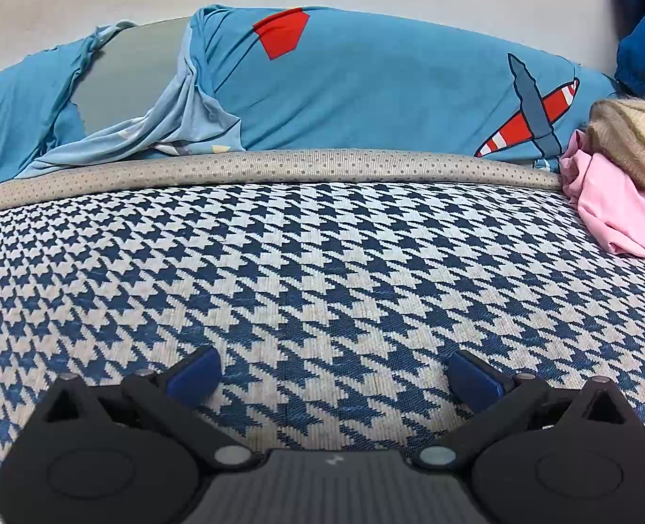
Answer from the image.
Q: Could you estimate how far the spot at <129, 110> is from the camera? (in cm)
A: 29.4 cm.
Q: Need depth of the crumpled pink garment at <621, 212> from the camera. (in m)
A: 0.235 m.
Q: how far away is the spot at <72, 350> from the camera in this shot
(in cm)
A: It's 14.6 cm away.
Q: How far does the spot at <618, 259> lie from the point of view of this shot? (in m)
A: Depth: 0.215 m.
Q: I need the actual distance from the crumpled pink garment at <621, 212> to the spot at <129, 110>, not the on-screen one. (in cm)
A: Looks like 49.3 cm.
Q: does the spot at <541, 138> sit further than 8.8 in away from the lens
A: Yes
